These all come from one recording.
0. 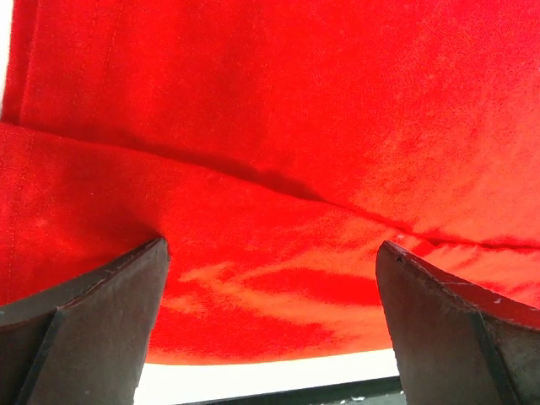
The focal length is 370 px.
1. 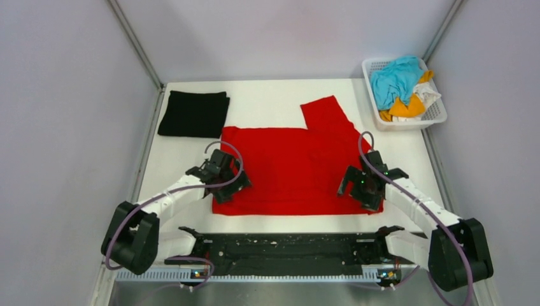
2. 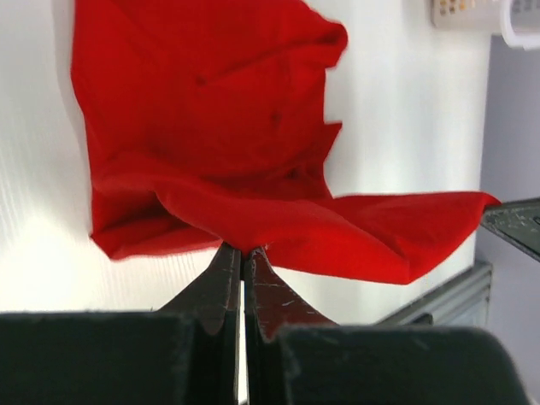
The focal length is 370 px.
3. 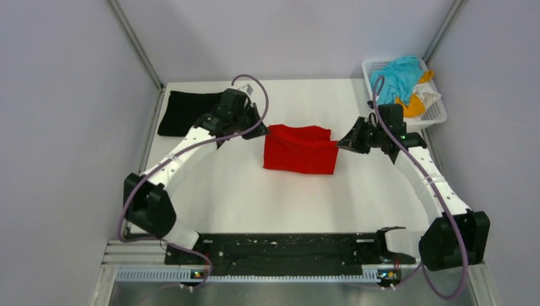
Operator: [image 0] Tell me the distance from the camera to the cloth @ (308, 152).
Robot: approx. 5.9 inches
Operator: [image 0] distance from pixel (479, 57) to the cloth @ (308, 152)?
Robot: approx. 3.3 inches
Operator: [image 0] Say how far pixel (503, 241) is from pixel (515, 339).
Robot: approx. 8.6 inches
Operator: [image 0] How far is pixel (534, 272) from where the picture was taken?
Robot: approx. 11.2 inches
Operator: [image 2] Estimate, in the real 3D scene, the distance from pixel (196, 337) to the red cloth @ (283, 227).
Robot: approx. 4.3 inches
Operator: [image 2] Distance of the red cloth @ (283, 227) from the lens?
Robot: approx. 5.8 inches
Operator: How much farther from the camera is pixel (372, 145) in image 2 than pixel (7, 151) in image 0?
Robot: 14.5 inches
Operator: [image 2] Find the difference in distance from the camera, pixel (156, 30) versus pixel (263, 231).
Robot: approx. 5.6 inches
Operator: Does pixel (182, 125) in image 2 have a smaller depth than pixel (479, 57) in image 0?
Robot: no
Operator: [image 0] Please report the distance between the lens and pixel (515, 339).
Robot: approx. 2.5 inches
